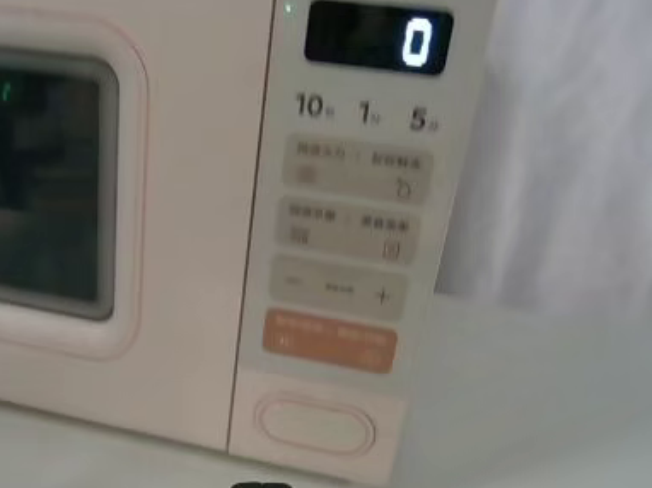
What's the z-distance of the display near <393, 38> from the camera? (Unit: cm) 25
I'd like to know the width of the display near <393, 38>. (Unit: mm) 22
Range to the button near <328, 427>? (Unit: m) 0.32
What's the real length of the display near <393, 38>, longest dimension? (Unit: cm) 5
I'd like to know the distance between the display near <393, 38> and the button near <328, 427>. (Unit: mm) 176
